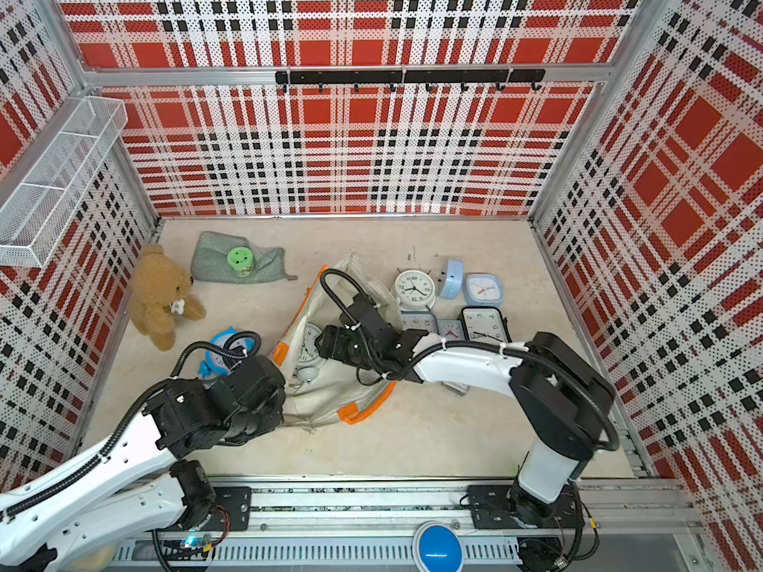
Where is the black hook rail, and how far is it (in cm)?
(501, 77), 89.5 cm
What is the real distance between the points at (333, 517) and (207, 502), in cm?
23.5
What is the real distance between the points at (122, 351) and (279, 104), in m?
0.70
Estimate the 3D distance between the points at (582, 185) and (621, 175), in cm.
14.0
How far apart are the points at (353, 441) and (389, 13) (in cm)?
88.1
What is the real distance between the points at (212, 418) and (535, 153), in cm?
105.4
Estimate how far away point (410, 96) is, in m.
0.98
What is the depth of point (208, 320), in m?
1.00
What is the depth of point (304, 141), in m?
1.08
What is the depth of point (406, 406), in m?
0.87
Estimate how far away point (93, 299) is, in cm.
97.3
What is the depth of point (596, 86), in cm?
94.2
